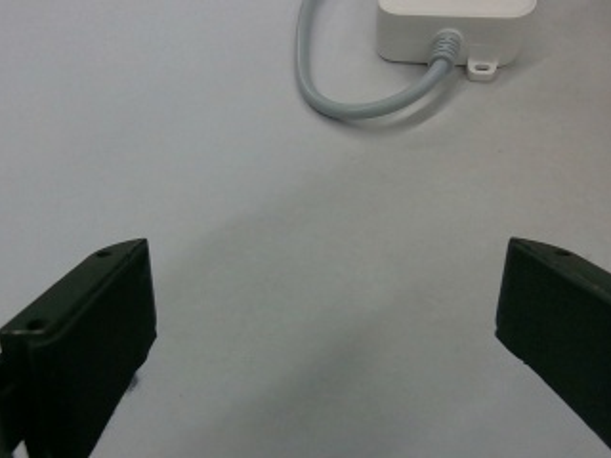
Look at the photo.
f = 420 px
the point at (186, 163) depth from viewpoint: 8.1 in
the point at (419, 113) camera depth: 7.9 in
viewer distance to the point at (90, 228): 7.6 in
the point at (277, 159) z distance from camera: 7.9 in
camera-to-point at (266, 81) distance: 9.0 in
